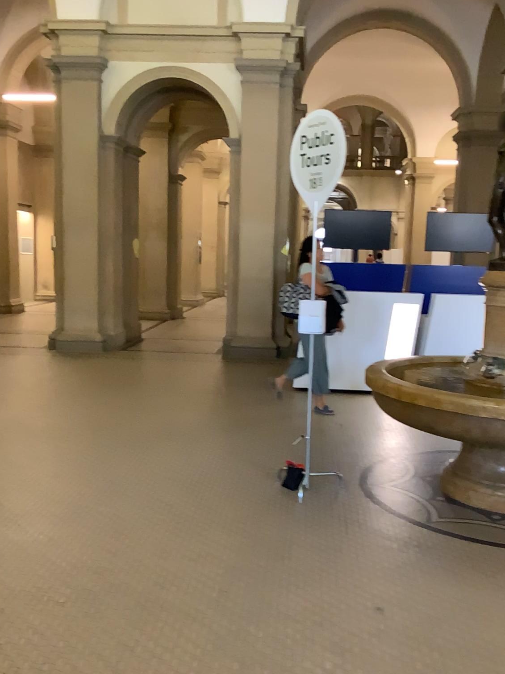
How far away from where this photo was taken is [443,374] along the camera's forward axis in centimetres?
463

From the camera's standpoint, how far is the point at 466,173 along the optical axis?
491 centimetres

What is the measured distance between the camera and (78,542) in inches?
149

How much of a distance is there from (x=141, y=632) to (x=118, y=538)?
0.96 meters

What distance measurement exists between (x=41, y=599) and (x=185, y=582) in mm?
646

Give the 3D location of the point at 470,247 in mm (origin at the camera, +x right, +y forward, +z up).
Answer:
(1473, 4762, 607)

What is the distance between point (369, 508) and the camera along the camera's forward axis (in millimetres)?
4364

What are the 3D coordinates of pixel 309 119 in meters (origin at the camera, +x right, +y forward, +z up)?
(0.37, 4.62, 1.41)

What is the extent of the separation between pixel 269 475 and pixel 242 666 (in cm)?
230

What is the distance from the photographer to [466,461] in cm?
464

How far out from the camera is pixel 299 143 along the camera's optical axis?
4705mm

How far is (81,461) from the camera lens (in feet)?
16.6

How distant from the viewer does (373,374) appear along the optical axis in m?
4.60

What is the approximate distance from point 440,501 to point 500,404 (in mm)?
817

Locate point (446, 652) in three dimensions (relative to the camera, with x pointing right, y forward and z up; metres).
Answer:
(0.77, 2.82, -1.26)

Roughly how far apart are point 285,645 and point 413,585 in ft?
2.72

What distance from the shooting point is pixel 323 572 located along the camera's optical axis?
352cm
